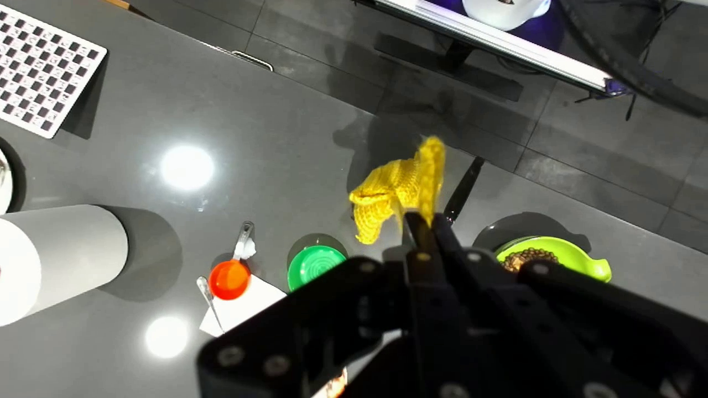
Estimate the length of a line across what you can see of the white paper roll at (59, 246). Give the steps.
True size ~ 15.9 cm
Edge pixels: (55, 208), (66, 300)
Size in pixels = sqrt((66 - 55)**2 + (300 - 208)**2) = 93 px
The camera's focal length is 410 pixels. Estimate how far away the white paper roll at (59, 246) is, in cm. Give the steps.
Depth = focal length * true size / size in pixels = 410 * 15.9 / 93 = 70.1 cm
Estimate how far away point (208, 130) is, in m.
0.782
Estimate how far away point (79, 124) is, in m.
0.803
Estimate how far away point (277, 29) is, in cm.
170.5
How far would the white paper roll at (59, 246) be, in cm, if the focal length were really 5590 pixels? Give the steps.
Depth = focal length * true size / size in pixels = 5590 * 15.9 / 93 = 955.7 cm
